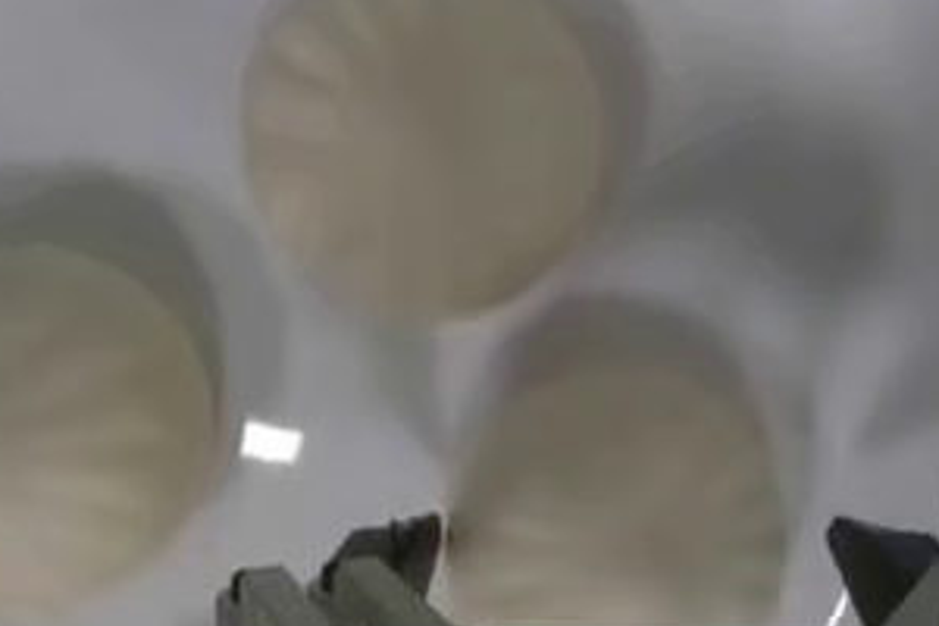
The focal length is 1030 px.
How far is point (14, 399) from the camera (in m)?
0.22
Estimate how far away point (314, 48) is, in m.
0.23
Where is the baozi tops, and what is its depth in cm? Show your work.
Position in the image: (433, 117)
Opposite edges: (260, 213), (582, 52)
Size in the image = sqrt((582 - 260)^2 + (213 - 52)^2) = 360 px
True size: about 8.4 cm
Depth = focal length * true size / size in the image = 1030 * 8.4 / 360 = 24.0 cm
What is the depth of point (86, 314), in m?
0.23
